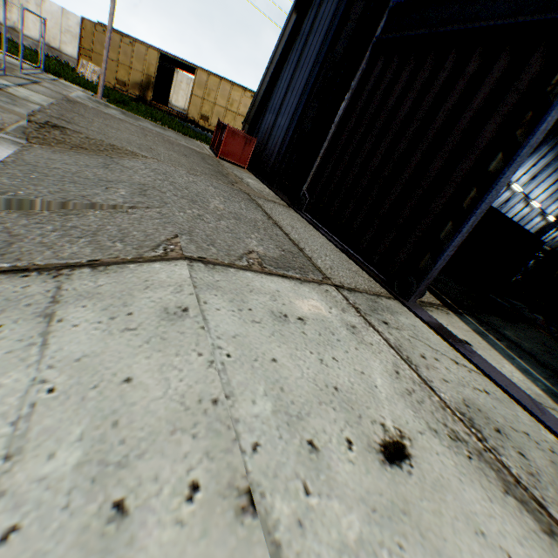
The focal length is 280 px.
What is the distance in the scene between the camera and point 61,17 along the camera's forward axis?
21406 mm

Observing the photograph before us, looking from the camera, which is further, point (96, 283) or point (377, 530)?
point (96, 283)

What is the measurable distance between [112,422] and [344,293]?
3.29 meters

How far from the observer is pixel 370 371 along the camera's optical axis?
2.67 m

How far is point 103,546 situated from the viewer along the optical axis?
3.69 ft

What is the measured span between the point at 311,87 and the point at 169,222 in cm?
755

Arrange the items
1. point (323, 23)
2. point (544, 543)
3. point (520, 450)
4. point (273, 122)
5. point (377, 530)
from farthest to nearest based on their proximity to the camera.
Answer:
point (273, 122) > point (323, 23) > point (520, 450) > point (544, 543) > point (377, 530)

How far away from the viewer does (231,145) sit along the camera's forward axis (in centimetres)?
1044

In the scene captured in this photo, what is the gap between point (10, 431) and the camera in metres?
1.42

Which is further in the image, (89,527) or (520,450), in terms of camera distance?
(520,450)

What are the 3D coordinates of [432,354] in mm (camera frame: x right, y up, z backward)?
(1982, -977, -3613)

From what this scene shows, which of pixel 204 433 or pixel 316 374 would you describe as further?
pixel 316 374

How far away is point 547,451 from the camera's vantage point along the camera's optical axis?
9.18 ft

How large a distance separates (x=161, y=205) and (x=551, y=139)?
85.7 ft

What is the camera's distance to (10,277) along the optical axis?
2.36m

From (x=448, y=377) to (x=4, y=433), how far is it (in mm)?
3843

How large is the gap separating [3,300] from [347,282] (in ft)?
13.4

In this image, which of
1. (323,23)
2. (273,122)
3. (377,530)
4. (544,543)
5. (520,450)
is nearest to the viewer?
(377,530)

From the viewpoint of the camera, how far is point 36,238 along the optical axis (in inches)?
115

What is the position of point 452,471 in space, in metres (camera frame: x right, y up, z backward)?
(1.26, -1.39, -2.02)

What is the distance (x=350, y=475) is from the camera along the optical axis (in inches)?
64.7

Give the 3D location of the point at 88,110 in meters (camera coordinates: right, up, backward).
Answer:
(-5.31, 4.71, -7.78)

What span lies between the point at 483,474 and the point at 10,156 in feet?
23.4
